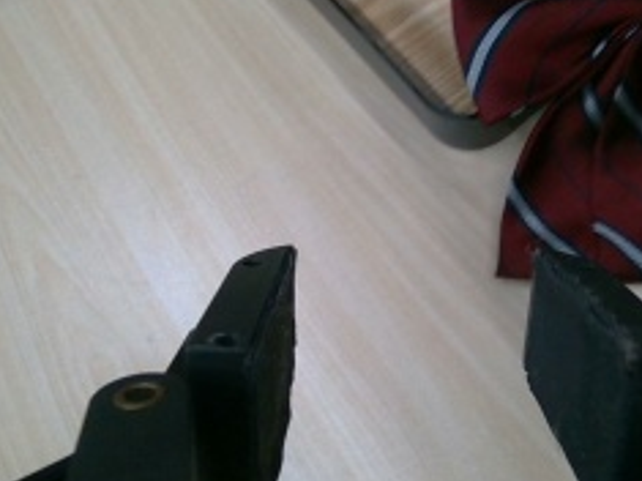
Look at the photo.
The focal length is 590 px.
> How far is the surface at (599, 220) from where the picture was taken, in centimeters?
Approx. 19.4 cm.
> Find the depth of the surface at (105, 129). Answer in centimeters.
Approx. 26.3 cm.
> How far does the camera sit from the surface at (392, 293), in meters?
Approx. 0.212 m.
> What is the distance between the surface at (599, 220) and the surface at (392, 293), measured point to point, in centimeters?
Approx. 7.5 cm.
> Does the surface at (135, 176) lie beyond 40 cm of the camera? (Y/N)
N.
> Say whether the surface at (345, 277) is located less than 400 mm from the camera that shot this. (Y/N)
Y.
